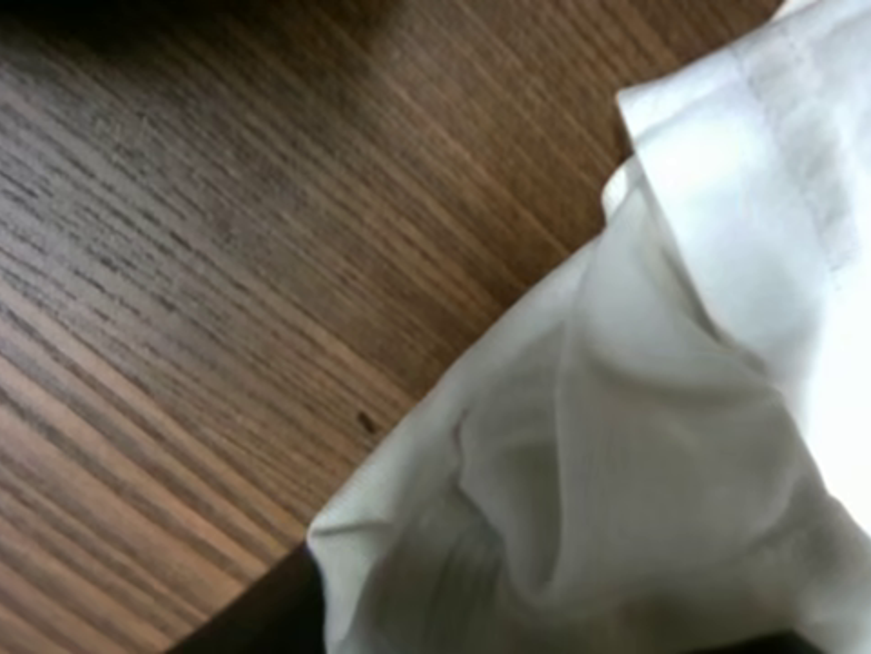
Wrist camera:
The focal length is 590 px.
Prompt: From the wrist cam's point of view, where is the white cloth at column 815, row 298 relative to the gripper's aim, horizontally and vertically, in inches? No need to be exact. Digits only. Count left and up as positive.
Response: -2, +1

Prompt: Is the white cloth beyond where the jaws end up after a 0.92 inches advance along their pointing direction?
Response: no

